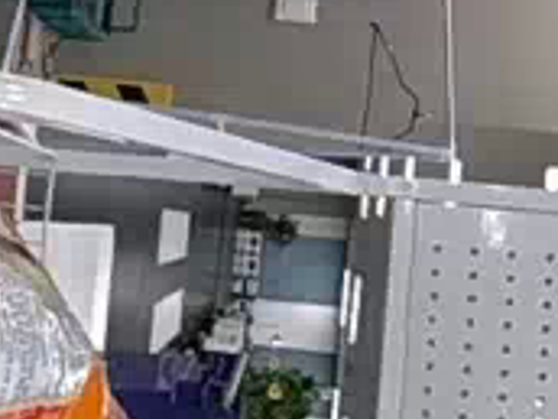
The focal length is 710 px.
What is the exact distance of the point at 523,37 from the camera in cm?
216.4

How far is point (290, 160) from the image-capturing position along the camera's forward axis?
423mm

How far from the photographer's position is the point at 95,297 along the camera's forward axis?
4.804 ft

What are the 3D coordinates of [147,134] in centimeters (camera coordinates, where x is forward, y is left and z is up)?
(32.2, 6.2, 3.5)

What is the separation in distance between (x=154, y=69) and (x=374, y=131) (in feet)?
2.31

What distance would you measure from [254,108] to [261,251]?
7.91 metres

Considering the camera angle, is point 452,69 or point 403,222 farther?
point 452,69

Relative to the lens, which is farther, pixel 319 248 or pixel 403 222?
pixel 319 248

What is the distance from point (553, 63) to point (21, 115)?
2.13 metres

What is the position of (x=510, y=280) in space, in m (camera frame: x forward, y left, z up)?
(0.498, -0.156, -0.049)

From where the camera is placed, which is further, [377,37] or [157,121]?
[377,37]

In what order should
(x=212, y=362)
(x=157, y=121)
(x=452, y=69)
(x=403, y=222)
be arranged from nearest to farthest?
(x=157, y=121), (x=403, y=222), (x=212, y=362), (x=452, y=69)

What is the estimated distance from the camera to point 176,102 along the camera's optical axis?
2166mm

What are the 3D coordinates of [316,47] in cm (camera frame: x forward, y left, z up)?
(215.1, -10.6, 49.0)

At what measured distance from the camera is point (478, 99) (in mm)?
2158

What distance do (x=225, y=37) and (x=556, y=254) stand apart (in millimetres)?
1793

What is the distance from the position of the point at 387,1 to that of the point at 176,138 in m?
1.94

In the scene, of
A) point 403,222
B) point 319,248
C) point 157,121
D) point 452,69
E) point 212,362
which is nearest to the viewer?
point 157,121

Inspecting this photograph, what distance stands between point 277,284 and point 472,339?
9.51 metres

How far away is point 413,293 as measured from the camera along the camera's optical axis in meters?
0.49

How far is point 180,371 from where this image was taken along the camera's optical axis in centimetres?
125.1

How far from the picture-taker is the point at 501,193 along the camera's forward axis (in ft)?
1.64

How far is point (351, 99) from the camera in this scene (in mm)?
2137
